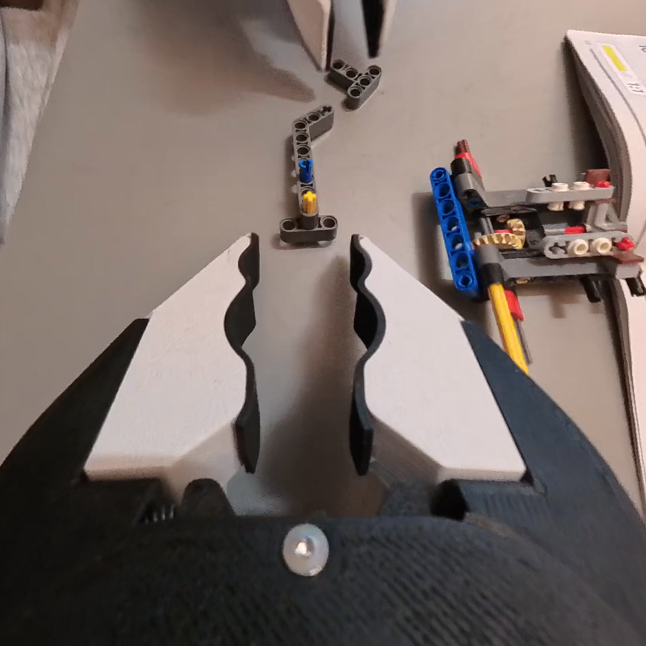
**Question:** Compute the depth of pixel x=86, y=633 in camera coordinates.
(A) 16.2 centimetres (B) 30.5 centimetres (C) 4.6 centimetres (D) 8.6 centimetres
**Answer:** C

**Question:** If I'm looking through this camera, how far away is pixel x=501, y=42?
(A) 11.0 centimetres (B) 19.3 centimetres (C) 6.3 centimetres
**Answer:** B

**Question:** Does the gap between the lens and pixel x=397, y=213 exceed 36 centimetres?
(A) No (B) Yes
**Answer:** A

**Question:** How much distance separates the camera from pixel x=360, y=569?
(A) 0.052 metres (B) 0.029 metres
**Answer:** A

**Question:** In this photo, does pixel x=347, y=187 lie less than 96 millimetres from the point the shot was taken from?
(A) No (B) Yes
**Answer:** A

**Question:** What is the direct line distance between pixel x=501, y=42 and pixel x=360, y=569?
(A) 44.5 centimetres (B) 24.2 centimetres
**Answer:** B

